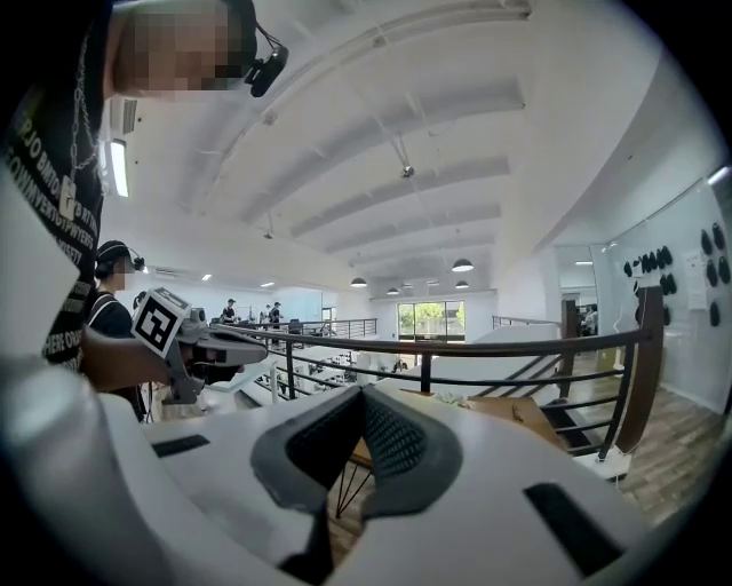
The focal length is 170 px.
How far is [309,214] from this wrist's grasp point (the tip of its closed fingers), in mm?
4785

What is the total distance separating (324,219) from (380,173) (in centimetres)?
195.1

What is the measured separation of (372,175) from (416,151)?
3.070 ft

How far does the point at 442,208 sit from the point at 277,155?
371.5cm

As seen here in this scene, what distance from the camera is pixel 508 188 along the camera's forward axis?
8.403 ft

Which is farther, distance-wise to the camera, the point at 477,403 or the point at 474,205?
the point at 474,205

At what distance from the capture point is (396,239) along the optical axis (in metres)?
5.121

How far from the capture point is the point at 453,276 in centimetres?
613.8

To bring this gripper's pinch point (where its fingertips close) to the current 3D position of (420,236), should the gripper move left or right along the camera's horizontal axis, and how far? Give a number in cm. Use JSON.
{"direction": "right", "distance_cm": 166.9}

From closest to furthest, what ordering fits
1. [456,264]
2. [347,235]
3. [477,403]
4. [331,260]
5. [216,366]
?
[216,366] → [477,403] → [456,264] → [347,235] → [331,260]

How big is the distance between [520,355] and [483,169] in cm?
345.6

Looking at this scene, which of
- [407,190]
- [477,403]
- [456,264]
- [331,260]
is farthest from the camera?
[331,260]

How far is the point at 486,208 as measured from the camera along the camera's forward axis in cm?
361.2

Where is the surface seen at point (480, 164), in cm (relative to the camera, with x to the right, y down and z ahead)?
(212.9, -249.4, 236.7)

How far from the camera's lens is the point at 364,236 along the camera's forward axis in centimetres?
521.2

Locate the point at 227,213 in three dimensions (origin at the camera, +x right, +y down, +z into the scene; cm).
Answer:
(-330.0, -202.8, 320.5)

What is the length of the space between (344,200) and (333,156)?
141.4 cm

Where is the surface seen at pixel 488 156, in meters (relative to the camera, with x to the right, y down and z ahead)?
(2.161, -2.507, 2.133)

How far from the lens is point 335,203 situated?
12.195ft

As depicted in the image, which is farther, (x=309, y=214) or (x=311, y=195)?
(x=309, y=214)

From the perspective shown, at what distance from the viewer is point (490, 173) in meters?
2.380

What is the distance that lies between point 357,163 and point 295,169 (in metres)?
1.084

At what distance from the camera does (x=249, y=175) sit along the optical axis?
235.7 centimetres

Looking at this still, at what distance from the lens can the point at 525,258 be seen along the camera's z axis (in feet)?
8.868

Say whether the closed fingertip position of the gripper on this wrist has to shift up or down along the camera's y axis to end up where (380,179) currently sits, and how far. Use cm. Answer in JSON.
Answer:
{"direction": "up", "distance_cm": 239.6}

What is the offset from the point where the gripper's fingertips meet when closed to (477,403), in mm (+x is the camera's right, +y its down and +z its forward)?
(575, 481, 605)
